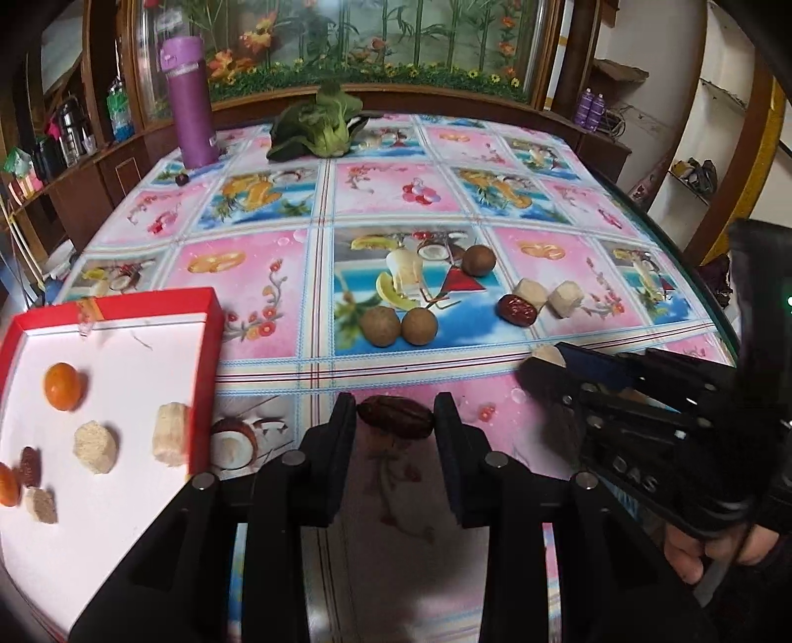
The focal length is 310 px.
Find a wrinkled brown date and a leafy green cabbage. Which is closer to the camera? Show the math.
Wrinkled brown date: pixel (395, 418), depth ~ 11.2 cm
Leafy green cabbage: pixel (317, 129), depth ~ 31.1 cm
Depths: 11.2 < 31.1
Closer: wrinkled brown date
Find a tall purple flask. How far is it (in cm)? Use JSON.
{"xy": [191, 102], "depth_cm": 26.7}
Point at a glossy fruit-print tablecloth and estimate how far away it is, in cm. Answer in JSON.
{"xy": [258, 297], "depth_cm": 19.7}
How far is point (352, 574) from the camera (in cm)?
10.1
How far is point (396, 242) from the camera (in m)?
0.24
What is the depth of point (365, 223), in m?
0.26
